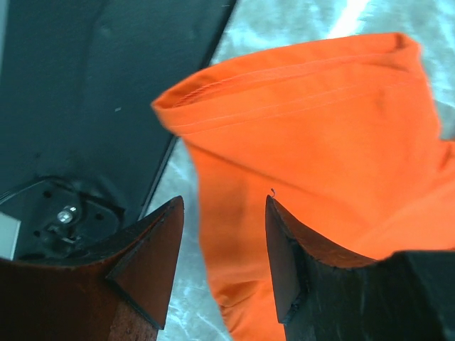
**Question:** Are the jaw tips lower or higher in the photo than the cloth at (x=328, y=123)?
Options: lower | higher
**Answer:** lower

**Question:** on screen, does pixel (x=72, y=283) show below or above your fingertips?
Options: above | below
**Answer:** below

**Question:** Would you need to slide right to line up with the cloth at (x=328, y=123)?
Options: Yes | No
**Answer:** Yes

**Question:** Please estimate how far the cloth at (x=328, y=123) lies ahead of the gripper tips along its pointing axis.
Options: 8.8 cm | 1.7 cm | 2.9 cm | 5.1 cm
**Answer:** 5.1 cm

